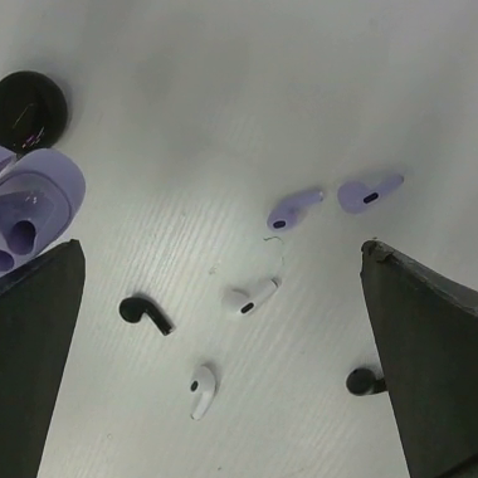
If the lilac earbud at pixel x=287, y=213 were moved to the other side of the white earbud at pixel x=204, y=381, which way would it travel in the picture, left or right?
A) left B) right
A) left
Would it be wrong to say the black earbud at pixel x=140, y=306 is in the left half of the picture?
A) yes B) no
B) no
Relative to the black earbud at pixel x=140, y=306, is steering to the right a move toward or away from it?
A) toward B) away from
B) away from
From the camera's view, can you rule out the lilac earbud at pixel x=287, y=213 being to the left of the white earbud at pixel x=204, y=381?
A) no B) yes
B) yes
